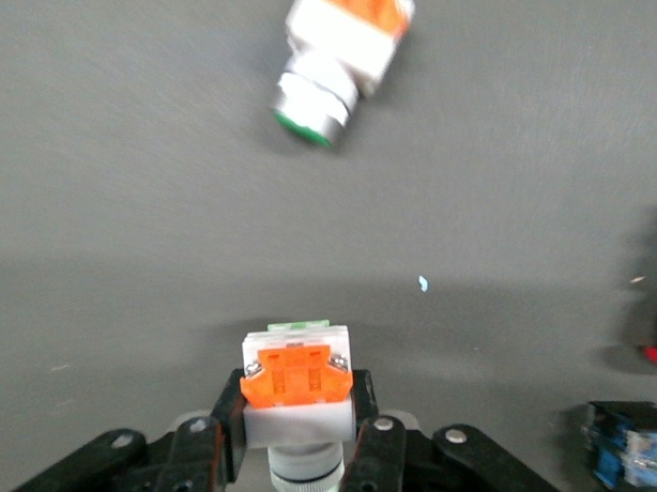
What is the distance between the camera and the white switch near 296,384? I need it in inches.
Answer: around 5 in
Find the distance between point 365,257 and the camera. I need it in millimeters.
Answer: around 190 mm
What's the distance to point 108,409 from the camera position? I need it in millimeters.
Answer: around 193 mm
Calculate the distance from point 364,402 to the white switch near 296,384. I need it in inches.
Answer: around 1 in
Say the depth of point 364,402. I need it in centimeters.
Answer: around 13 cm
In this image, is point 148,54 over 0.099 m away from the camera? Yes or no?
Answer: yes
